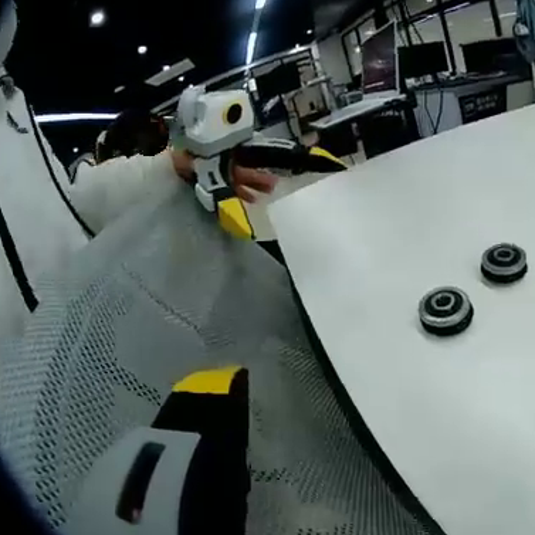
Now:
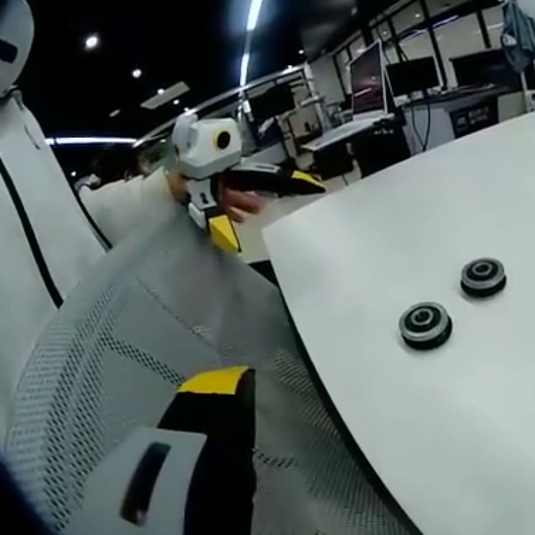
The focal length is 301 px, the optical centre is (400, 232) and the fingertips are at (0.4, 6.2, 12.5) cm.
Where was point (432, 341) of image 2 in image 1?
[453, 327]
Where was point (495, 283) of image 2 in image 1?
[517, 270]
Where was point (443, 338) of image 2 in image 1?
[464, 325]
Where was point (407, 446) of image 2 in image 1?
[426, 433]
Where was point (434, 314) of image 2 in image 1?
[456, 299]
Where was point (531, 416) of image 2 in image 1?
out of view
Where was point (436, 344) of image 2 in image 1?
[456, 330]
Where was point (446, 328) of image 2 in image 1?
[467, 314]
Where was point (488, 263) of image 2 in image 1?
[510, 249]
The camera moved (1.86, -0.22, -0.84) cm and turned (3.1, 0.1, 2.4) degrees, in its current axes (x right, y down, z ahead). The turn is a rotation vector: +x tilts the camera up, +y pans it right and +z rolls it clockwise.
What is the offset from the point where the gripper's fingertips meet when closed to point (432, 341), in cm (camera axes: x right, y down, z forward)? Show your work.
In image 1: (453, 327)
Lens distortion: small
Without the rotation = (453, 327) rotated by (-3.1, -0.1, -2.4) degrees = (458, 343)
Disparity in x = 458 - 432 = 26 px
Pixels from centre = 458 - 400 = 58 px
Depth = (focal length * move right - pixels from centre * move ahead) / disparity = (301 * 1.86 - 58 * (-0.84)) / 26 = (559.86 - (-48.72)) / 26 = 608.58 / 26 = 23.4 cm
Right of the camera ≈ 2.6 cm
Down from the camera ≈ 8.9 cm
Offset = (right, down, depth) - fingertips = (2.6, 8.9, 23.4) - (0.4, 6.2, 12.5) = (2.2, 2.7, 10.9) cm
Between the fingers? no
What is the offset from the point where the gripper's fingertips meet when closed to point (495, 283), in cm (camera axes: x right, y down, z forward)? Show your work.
In image 1: (517, 270)
Lens distortion: too large to triangulate
Estimated depth ≈ 26.0 cm
Right of the camera ≈ 8.7 cm
Down from the camera ≈ 4.6 cm
Offset = (right, down, depth) - fingertips = (8.7, 4.6, 26.0) - (0.4, 6.2, 12.5) = (8.3, -1.6, 13.5) cm
Between the fingers? no
